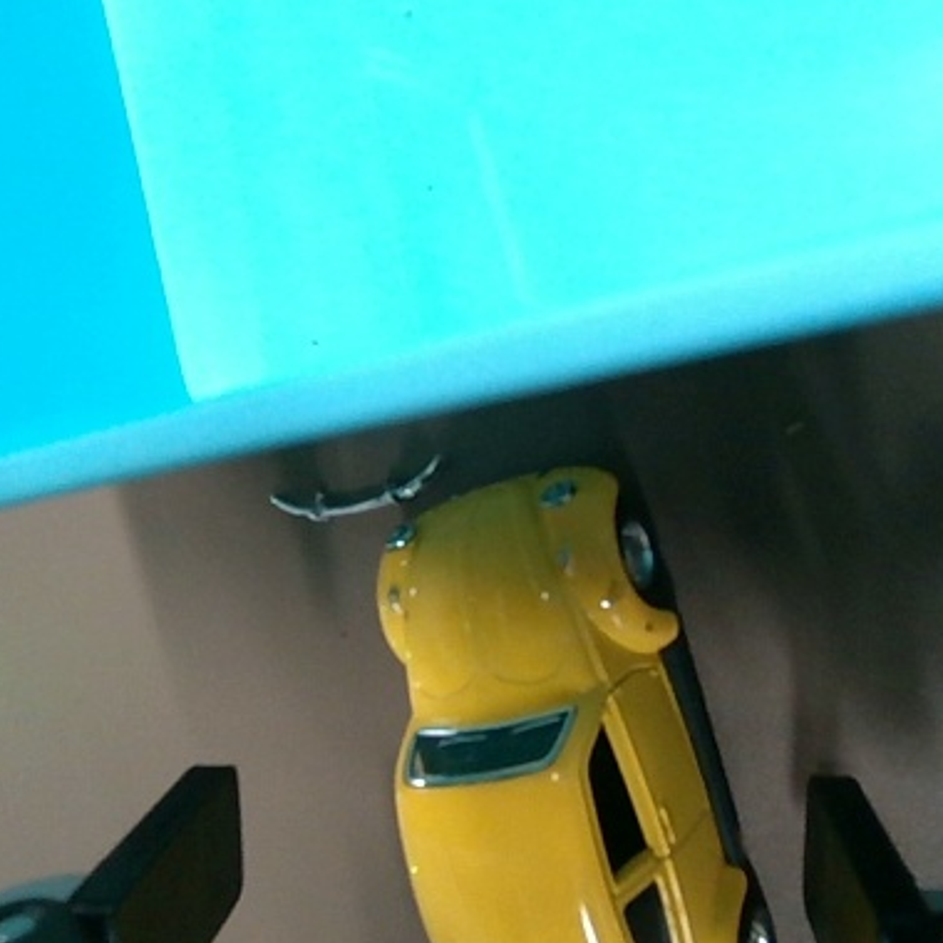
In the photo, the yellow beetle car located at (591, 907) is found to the right of the gripper.
